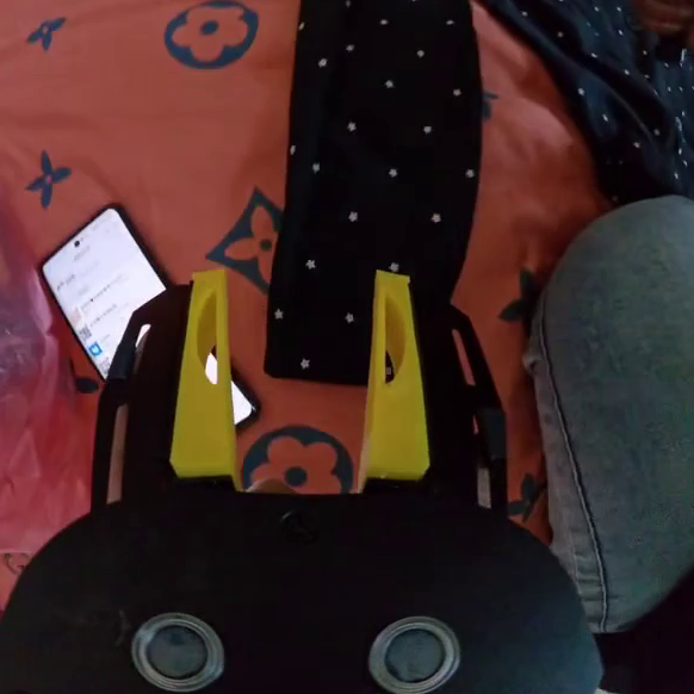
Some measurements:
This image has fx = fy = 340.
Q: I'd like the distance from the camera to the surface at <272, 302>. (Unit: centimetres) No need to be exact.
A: I'd say 21cm.
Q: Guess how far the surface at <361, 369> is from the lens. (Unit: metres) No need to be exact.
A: Roughly 0.23m from the viewpoint.
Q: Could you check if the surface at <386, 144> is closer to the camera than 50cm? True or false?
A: True.
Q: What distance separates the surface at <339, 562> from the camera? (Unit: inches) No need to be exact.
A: About 2in from the camera.
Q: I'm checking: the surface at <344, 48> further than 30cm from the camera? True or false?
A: False.
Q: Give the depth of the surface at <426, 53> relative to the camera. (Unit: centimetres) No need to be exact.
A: The camera is 19cm from the surface at <426, 53>.
